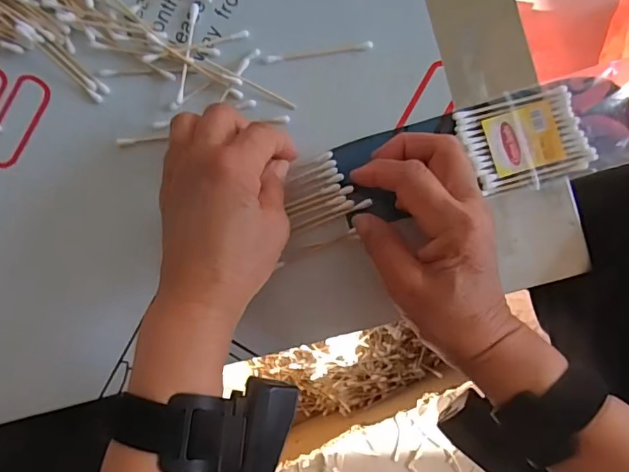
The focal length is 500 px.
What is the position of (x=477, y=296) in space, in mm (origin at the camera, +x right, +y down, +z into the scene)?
(88, 32, 265)

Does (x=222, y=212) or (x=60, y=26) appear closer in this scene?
(x=222, y=212)

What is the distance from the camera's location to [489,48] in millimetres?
330

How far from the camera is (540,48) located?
0.782 meters

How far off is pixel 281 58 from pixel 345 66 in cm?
4.5

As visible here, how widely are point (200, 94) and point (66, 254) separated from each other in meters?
0.153

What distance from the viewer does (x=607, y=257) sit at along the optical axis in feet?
1.018

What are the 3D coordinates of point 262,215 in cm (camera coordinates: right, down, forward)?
(-2.8, -1.1, 27.0)

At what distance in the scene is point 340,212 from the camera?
334 millimetres

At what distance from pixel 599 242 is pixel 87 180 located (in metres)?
0.350

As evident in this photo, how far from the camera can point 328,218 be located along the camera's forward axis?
0.334 metres

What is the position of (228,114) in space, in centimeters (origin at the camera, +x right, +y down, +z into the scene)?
(-5.1, -7.3, 29.7)

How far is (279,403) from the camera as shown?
27.6 cm

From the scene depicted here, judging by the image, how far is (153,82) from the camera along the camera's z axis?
346 mm

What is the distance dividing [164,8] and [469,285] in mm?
277

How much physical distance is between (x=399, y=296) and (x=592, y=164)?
0.534 ft

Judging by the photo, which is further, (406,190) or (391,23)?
(391,23)

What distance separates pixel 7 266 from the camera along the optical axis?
0.360 m

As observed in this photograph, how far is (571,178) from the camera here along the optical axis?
1.067ft

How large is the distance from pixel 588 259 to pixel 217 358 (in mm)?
242
